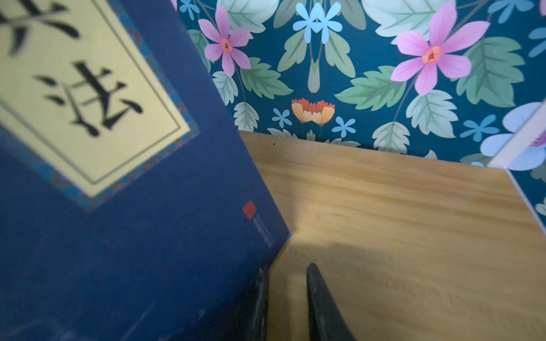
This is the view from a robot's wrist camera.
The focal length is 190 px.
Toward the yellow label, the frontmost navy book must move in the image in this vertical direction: up.
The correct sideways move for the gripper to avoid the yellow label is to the right.
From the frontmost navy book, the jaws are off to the right as seen in the photo.
